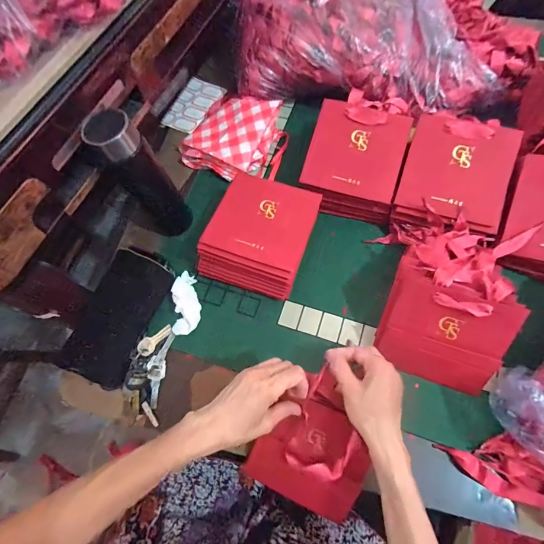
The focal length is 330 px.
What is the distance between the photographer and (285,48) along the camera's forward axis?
1.839ft

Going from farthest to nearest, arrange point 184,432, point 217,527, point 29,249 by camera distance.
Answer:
1. point 217,527
2. point 29,249
3. point 184,432

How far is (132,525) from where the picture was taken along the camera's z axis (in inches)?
18.03

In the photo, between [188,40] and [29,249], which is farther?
[188,40]

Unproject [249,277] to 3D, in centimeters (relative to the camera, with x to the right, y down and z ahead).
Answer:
(-3.4, 0.8, 48.6)

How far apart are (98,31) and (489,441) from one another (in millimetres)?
673

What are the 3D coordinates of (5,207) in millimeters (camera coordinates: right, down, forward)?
(-279, -67, 346)

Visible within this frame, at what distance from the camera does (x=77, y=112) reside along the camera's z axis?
385 mm

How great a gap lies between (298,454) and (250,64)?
62.5 cm

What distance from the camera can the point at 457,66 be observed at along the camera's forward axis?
1.873 feet

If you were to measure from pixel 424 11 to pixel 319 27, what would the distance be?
208mm

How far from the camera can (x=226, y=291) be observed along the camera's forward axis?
0.52 meters

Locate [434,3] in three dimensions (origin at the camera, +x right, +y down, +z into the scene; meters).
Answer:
(0.292, -0.485, 0.597)

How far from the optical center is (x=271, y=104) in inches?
22.66

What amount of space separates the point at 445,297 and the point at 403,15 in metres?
0.49

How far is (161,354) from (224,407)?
6.74 inches

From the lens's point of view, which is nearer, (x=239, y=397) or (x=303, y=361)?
(x=239, y=397)

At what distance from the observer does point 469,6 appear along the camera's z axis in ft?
1.99

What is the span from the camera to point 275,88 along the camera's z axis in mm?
608

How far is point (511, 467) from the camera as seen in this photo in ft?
1.27

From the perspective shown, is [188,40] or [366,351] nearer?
[366,351]

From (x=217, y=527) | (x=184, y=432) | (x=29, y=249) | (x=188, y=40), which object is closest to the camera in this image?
(x=184, y=432)

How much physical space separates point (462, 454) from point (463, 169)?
1.247 feet
